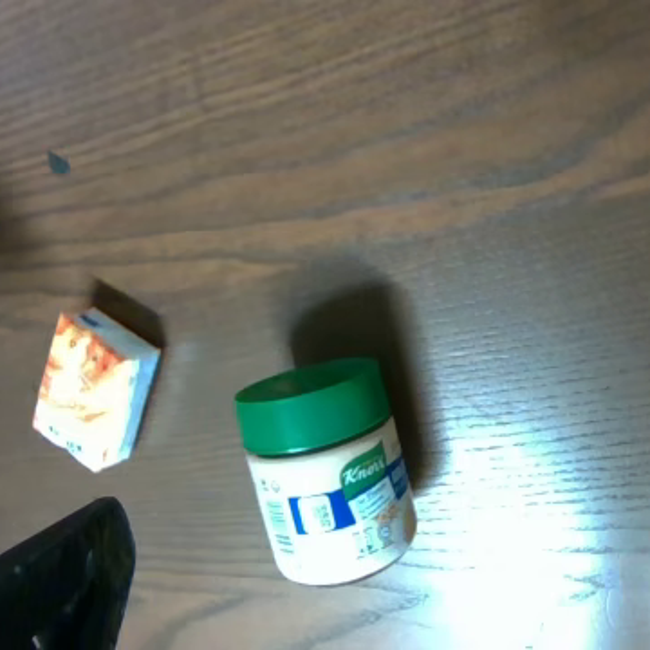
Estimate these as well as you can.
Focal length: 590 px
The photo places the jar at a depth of 23.1 cm.
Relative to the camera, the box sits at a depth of 29.5 cm.
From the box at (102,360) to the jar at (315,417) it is 13.7 cm.
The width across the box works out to 5.5 cm.
